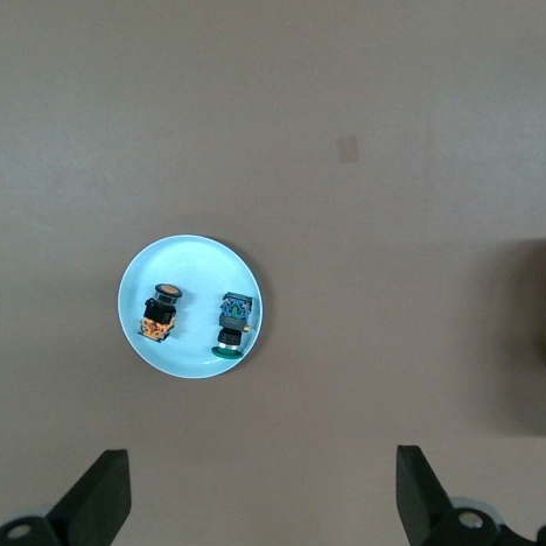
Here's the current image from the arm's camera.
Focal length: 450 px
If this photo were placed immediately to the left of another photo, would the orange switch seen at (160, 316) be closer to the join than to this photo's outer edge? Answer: No.
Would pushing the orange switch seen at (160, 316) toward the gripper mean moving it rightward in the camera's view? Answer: Yes.
